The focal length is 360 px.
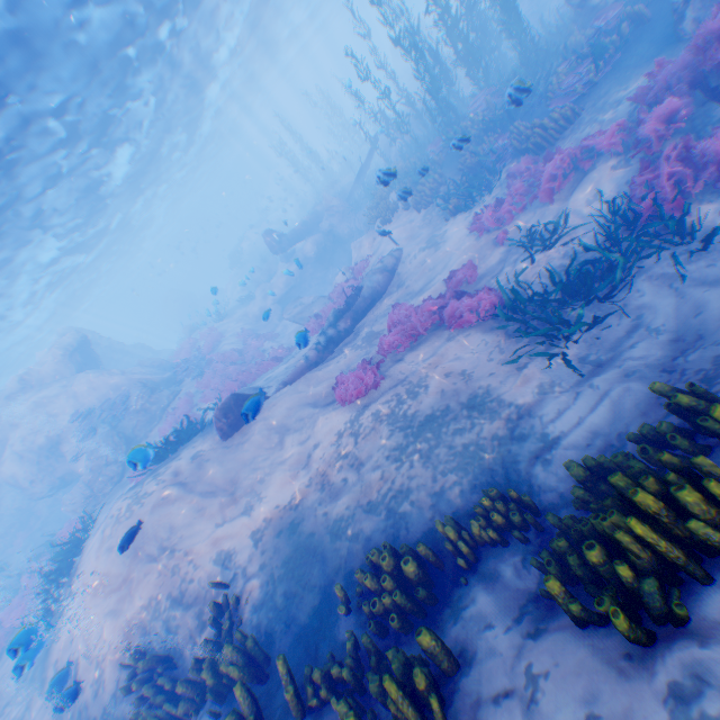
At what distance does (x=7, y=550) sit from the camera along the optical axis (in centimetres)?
2336

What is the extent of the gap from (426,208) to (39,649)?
18274mm

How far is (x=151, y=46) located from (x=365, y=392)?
1910 centimetres

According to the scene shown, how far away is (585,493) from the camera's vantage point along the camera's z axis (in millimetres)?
4227

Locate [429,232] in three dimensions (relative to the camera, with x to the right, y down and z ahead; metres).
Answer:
(2.91, -5.37, 15.15)

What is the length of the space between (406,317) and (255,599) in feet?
25.4

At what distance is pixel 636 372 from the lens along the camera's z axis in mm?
5730

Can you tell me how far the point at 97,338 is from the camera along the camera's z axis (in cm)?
3188

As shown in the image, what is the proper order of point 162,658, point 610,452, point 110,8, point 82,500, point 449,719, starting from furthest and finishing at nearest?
point 82,500 → point 110,8 → point 162,658 → point 610,452 → point 449,719

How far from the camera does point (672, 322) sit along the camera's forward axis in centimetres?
594

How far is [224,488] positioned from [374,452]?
4255 millimetres

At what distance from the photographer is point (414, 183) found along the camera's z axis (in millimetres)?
17156

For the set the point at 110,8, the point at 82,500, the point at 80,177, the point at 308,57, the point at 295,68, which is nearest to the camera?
the point at 110,8

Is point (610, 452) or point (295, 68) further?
point (295, 68)

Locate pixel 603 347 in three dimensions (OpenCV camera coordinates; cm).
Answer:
(438, -23, 648)

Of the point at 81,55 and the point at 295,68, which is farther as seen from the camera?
the point at 295,68

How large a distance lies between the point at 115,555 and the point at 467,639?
893cm

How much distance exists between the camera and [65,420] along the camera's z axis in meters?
20.7

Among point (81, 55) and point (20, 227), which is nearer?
point (81, 55)

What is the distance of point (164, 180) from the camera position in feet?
121

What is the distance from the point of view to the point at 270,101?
58000 millimetres

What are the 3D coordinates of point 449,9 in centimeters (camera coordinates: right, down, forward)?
(353, -1383, 1421)

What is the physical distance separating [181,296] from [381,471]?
48918mm
